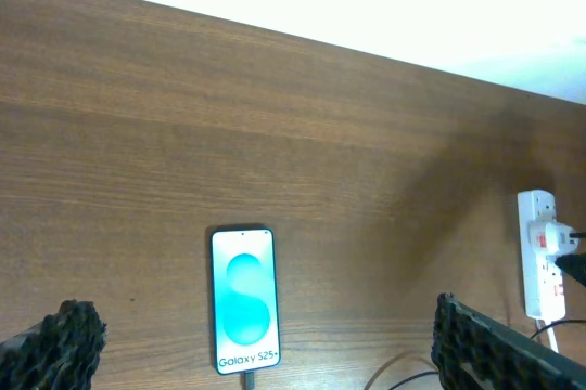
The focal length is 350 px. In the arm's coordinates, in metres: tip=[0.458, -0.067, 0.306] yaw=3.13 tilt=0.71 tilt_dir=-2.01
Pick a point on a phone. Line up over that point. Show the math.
Phone: pixel (243, 261)
Going straight down, the gripper lands at: (170, 274)
Offset right in the picture ≈ 0.081 m
Offset up in the picture ≈ 0.015 m
Picture right, in the arm's axes = (cos(yaw), sin(yaw)) = (cos(3.13), sin(3.13)) = (-1.000, 0.012)
Picture up, in the arm's axes = (-sin(yaw), cos(yaw)) = (-0.012, -1.000)
Move = offset right * picture right + offset up * picture up = 0.081 * (-1.000, 0.012) + 0.015 * (-0.012, -1.000) = (-0.081, -0.014) m
Target = tip + move = (0.458, -0.067) + (-0.081, -0.014) = (0.377, -0.081) m
Length of the move = sqrt((-0.081)^2 + (-0.014)^2) = 0.082 m
Lined up to begin with (within 0.02 m)? 0.082 >= 0.02, so no
